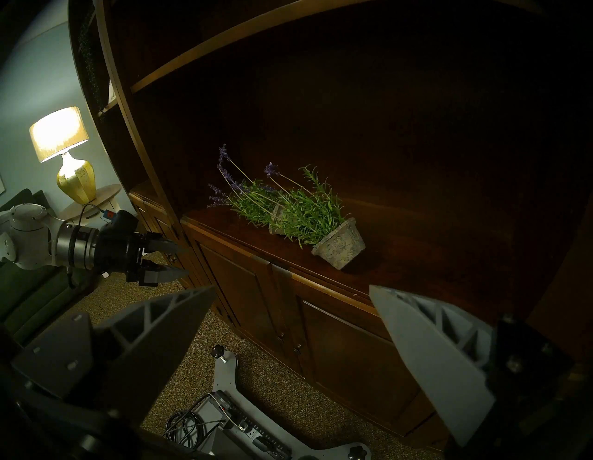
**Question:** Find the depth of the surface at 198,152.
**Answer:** 729 mm.

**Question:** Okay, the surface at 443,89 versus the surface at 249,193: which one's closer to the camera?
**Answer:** The surface at 443,89.

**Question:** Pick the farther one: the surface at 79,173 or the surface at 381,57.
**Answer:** The surface at 79,173.

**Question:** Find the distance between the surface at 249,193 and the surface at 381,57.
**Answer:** 392 mm.

